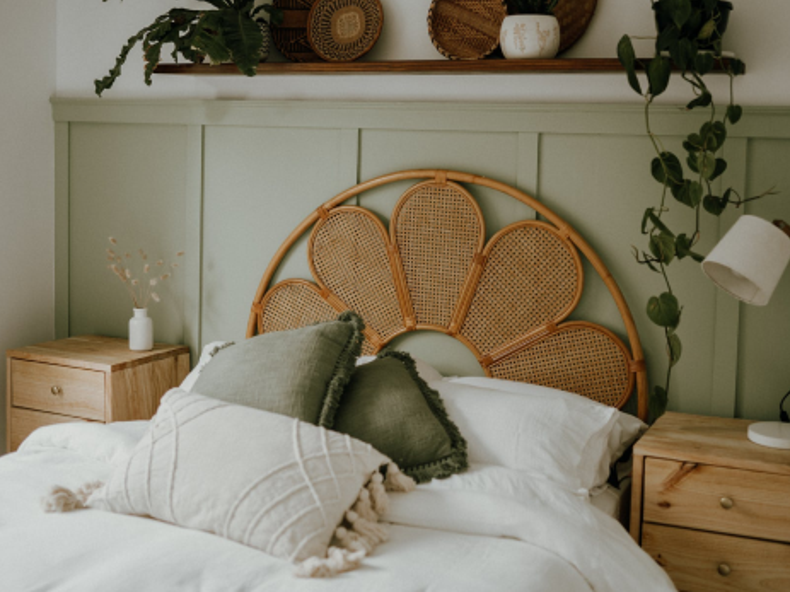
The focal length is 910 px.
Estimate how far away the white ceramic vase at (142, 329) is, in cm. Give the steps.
Edges: (141, 308), (140, 351)
Actual size ≈ 14.4 cm
Size in pixels = √((141 - 140)² + (351 - 308)²) = 43 px
Distance = focal length · actual size / size in pixels = 910 · 14.4 / 43 = 304.7 cm
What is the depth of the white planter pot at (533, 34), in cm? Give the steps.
Edges: (499, 36), (560, 36)
Actual size ≈ 16.3 cm
Size in pixels = 560 - 499 = 61 px
Distance = focal length · actual size / size in pixels = 910 · 16.3 / 61 = 243.2 cm
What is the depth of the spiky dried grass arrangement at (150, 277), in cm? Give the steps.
Edges: (108, 239), (184, 255)
Actual size ≈ 27.3 cm
Size in pixels = √((184 - 108)² + (255 - 239)²) = 78 px
Distance = focal length · actual size / size in pixels = 910 · 27.3 / 78 = 318.5 cm
